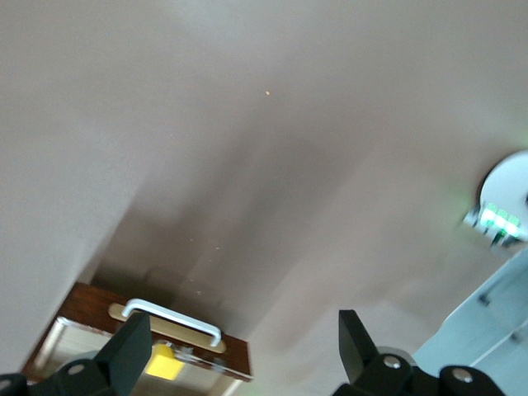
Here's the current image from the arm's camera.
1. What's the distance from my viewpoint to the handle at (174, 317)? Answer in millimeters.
Its depth is about 520 mm.
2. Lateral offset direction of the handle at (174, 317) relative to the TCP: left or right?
Left for the handle at (174, 317).
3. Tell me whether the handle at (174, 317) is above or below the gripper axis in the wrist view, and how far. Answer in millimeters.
Should be 174 mm down.
